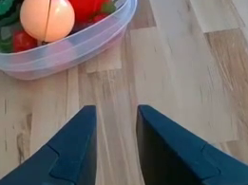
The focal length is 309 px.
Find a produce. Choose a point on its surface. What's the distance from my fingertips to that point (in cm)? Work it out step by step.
Where the fingertips would meet: pixel (122, 119), depth ≈ 10.9 cm
Produce: pixel (45, 14), depth ≈ 26.3 cm
Ahead = object depth - fingertip depth = 26.3 - 10.9 = 15.4 cm
Right of the fingertips ≈ -5.0 cm
Down from the fingertips ≈ -6.3 cm
Distance = sqrt(ahead^2 + right^2 + down^2) = sqrt(15.4^2 + (-5.0)^2 + (-6.3)^2) = 17.4 cm
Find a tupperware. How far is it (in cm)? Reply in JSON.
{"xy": [58, 63], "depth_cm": 26.5}
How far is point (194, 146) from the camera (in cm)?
7.3
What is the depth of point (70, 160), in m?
0.067
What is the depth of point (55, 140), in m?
0.077
